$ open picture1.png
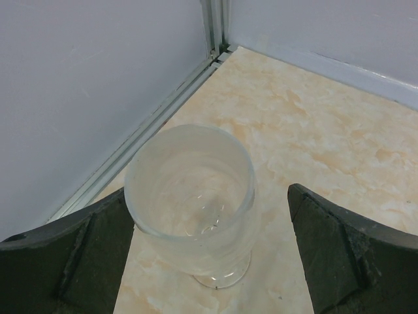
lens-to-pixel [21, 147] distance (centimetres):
28
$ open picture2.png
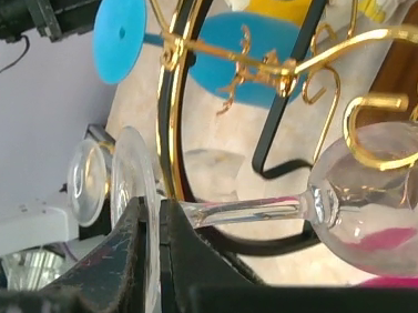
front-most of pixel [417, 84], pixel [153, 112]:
pixel [417, 84]
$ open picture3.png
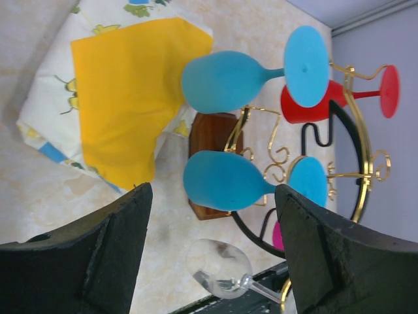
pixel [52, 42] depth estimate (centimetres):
35
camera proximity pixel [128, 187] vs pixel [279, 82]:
pixel [128, 187]
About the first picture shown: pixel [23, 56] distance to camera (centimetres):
24
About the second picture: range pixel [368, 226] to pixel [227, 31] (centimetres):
21
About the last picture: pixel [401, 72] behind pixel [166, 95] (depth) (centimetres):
34
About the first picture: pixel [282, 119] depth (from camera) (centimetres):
34
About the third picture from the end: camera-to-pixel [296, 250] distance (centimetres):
26
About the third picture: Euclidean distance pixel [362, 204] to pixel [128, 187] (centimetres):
30
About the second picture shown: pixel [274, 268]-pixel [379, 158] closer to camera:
pixel [379, 158]
